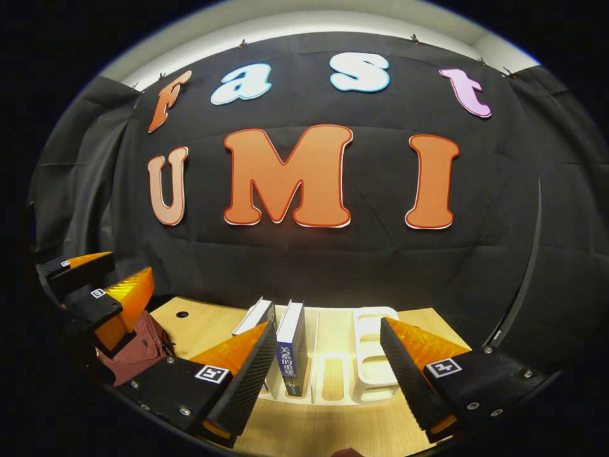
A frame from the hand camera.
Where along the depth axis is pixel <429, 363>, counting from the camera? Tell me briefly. The camera is 2.6 in from pixel <429, 363>.
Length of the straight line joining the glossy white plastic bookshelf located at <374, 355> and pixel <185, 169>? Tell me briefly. I'd say 28.5 in.
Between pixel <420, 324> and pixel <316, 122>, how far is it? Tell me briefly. That's roughly 29.8 in.
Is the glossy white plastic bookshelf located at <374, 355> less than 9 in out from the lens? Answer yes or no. No.
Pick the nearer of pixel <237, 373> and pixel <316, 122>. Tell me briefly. Pixel <237, 373> is closer.
